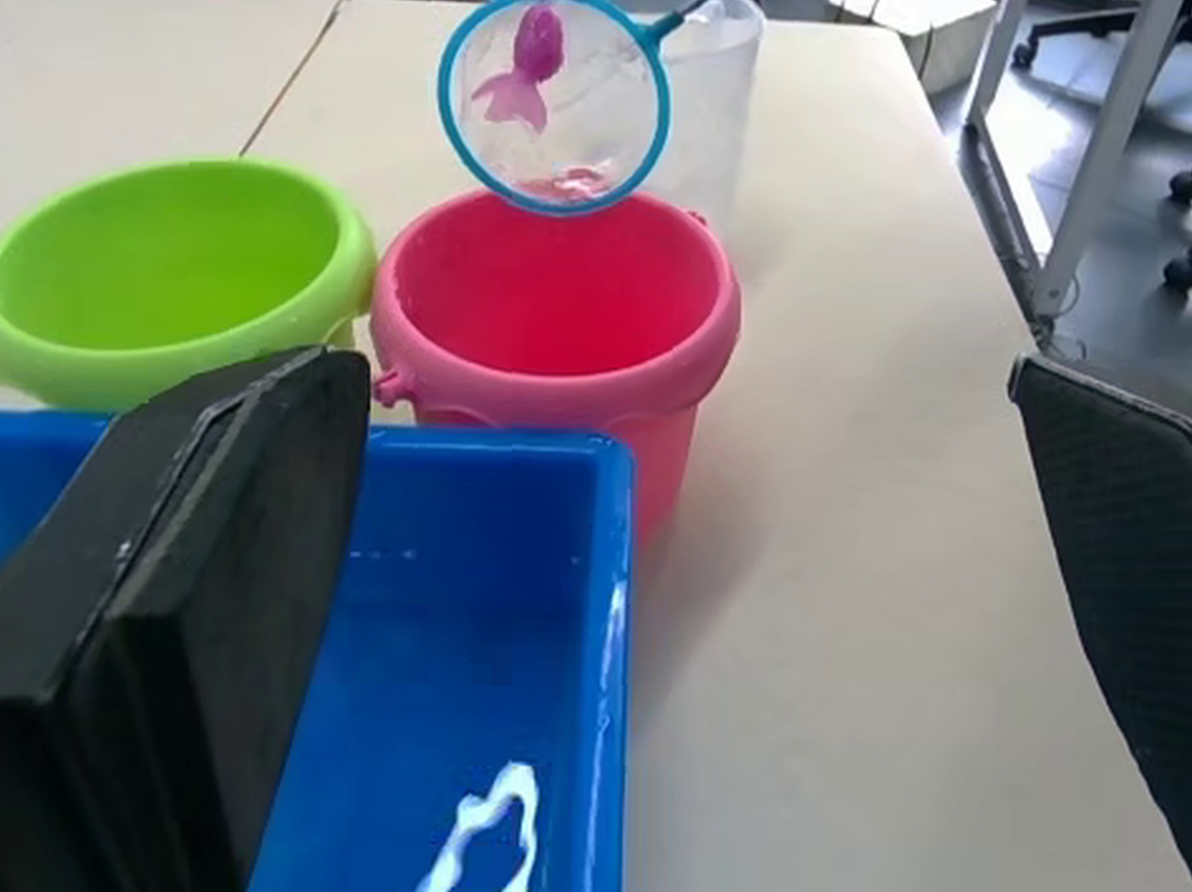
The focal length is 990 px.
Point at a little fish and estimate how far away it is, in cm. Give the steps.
Location: (540, 51)
Edges: (507, 119), (537, 7)
Size in pixels = sqrt((537 - 507)**2 + (119 - 7)**2) = 116 px
Actual size ~ 3.3 cm
Distance = focal length * actual size / size in pixels = 990 * 3.3 / 116 = 28.2 cm
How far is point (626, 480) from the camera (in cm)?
23.0
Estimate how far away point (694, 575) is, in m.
0.30
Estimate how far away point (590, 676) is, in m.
0.19
